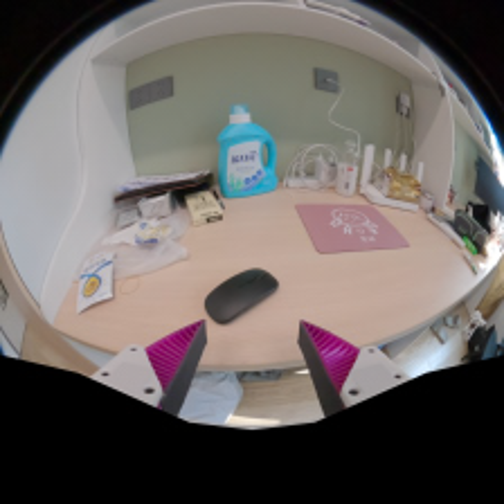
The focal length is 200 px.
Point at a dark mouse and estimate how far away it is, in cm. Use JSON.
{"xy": [241, 291], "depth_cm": 26.5}
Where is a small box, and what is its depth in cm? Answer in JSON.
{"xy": [203, 208], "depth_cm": 45.5}
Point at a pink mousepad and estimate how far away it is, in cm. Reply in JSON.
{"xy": [331, 228], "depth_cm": 42.1}
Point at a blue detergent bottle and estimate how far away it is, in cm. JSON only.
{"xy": [241, 172], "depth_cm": 51.8}
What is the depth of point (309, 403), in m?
0.706
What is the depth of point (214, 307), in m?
0.252
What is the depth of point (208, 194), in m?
0.519
